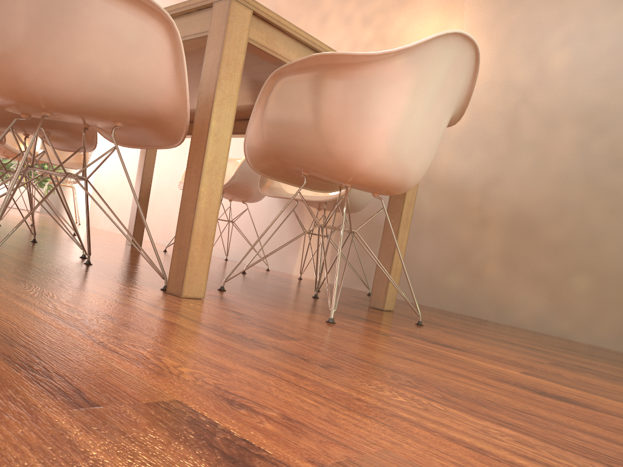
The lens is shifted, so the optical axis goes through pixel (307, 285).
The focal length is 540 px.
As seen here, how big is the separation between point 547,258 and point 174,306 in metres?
1.87

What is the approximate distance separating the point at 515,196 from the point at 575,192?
0.88ft

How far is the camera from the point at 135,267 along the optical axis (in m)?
2.05

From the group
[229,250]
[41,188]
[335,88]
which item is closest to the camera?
[335,88]

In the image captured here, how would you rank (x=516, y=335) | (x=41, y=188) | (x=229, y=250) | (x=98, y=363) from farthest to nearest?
(x=41, y=188) > (x=229, y=250) > (x=516, y=335) > (x=98, y=363)

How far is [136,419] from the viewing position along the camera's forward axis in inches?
20.3

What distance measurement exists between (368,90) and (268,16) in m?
0.34

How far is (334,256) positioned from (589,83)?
160cm

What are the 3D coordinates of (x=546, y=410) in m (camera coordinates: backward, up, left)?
(-0.88, -0.20, -0.39)

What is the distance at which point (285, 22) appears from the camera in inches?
59.5

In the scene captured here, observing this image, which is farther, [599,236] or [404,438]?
[599,236]

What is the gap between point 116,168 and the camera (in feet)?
17.3

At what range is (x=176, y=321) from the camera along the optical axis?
1071mm

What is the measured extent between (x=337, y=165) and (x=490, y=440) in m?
1.08

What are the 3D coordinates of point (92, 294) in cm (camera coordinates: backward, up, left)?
(-121, -2, 49)

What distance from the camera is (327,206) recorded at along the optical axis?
9.12 feet

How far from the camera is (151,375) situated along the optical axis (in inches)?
26.4

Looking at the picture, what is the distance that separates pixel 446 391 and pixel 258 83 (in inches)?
62.9

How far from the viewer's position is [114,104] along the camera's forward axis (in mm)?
1373

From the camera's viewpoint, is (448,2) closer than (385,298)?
No

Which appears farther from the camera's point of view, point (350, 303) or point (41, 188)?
point (41, 188)

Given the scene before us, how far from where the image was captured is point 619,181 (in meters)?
2.29

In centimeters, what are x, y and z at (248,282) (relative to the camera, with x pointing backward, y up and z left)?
(-230, 1, 25)
